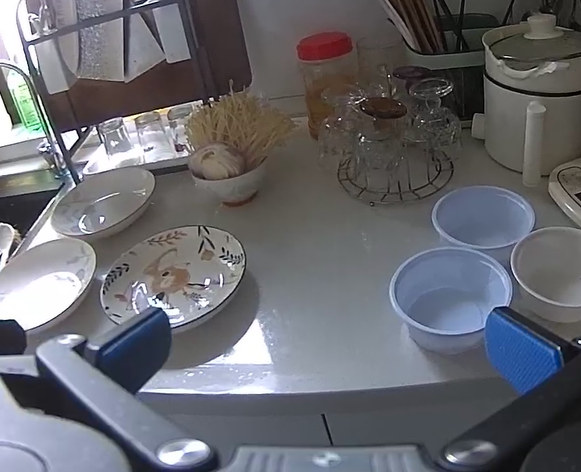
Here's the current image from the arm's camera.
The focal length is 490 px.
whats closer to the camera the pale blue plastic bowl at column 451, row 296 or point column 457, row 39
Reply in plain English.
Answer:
The pale blue plastic bowl at column 451, row 296, I think.
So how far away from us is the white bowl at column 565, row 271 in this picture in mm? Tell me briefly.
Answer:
Close to 467 mm.
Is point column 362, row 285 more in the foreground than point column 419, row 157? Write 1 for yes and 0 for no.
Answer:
1
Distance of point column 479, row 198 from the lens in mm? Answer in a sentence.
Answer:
I'd say 550 mm.
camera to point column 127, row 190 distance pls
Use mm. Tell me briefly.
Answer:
Roughly 773 mm from the viewpoint.
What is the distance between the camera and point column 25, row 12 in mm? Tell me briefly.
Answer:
Around 651 mm.
